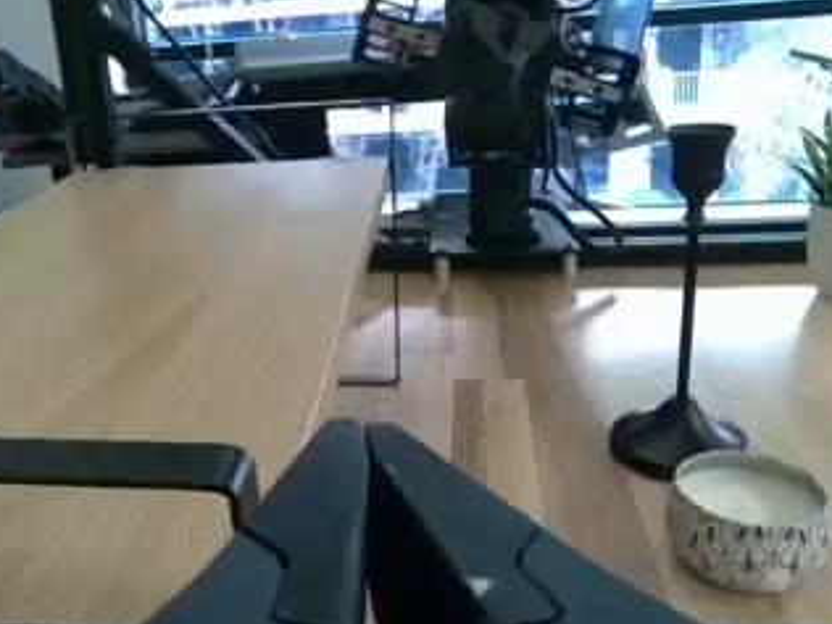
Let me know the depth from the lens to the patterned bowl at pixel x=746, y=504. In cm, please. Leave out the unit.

36.6

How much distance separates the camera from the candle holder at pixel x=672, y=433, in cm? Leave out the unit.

43.5

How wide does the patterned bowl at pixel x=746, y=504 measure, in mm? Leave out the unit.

63

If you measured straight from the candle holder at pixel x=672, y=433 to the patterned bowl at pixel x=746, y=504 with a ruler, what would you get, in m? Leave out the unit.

0.072

